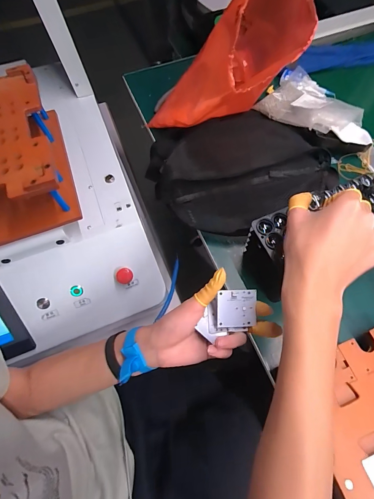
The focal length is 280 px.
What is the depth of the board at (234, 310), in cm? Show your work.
Opposite edges: (236, 290), (236, 331)
Actual size ≈ 4.9 cm
Apparent size = 331 - 290 = 41 px
Distance = focal length × actual size / apparent size = 280 × 4.9 / 41 = 33.5 cm
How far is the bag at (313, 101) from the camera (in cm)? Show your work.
Opposite edges: (280, 82), (372, 143)
Actual size ≈ 22.3 cm
Apparent size = √((372 - 280)² + (143 - 82)²) = 110 px
Distance = focal length × actual size / apparent size = 280 × 22.3 / 110 = 56.8 cm
